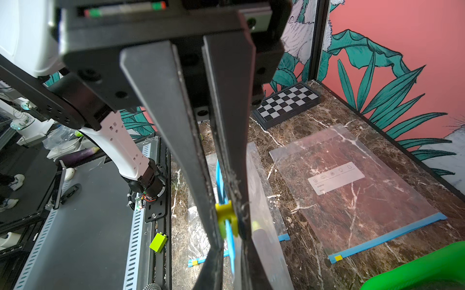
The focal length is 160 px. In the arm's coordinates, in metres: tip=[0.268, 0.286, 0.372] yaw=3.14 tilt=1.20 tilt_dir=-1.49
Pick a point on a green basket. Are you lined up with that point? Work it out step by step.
Green basket: at (420, 276)
Spot straight below the gripper: (231, 241)
Gap right in the picture ≈ 0.252 m
Gap up in the picture ≈ 0.007 m, after correcting for the viewing angle (in raw pixels, the point is below the landing spot)
Picture right, in the arm's axes = (cos(yaw), sin(yaw)) = (cos(3.14), sin(3.14)) = (-1.000, 0.002)
Picture up, in the arm's axes = (-sin(yaw), cos(yaw)) = (-0.002, -1.000)
Move = gap right * picture right + gap up * picture up = 0.252 * (-1.000, 0.002) + 0.007 * (-0.002, -1.000) = (-0.252, -0.006) m
New position = tip + move = (0.268, 0.286) + (-0.252, -0.006) = (0.016, 0.280) m
Distance to move = sqrt((-0.252)^2 + (-0.006)^2) = 0.252 m
Lined up (within 0.02 m)? 0.252 >= 0.02, so no
